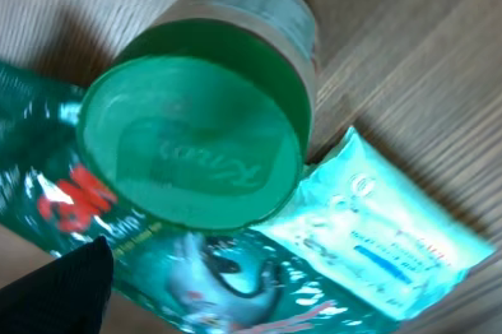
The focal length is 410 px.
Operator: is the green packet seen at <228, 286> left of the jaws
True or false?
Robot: True
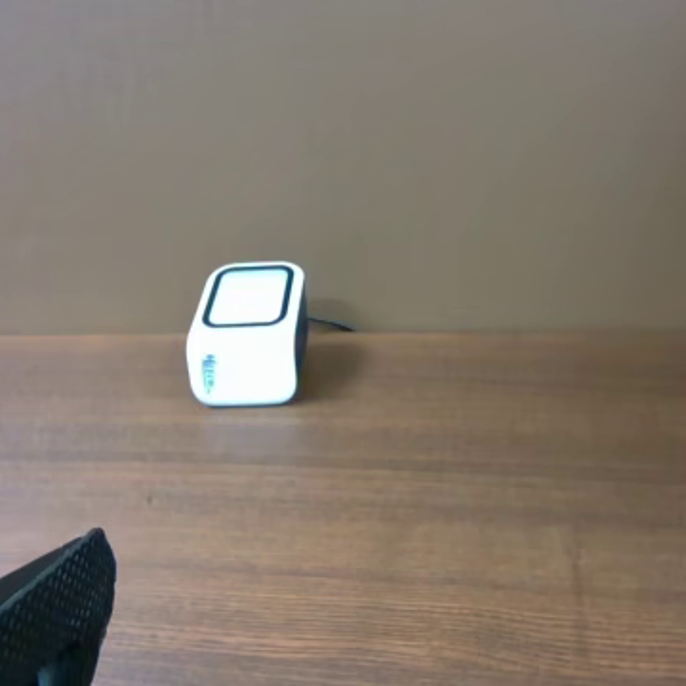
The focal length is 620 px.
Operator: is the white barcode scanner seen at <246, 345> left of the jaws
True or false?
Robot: True
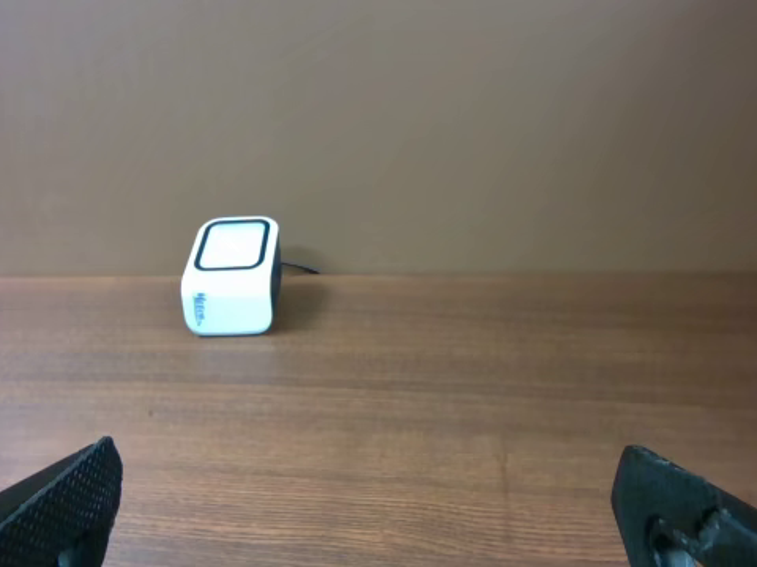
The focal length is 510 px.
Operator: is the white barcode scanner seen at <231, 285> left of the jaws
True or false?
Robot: True
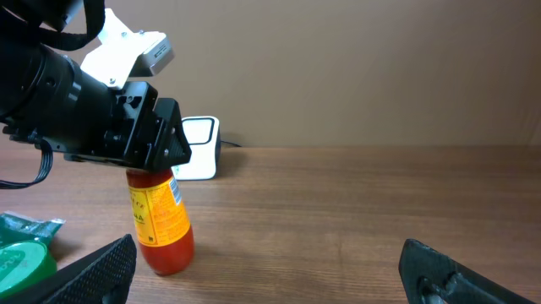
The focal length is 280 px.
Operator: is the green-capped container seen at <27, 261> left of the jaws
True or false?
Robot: True
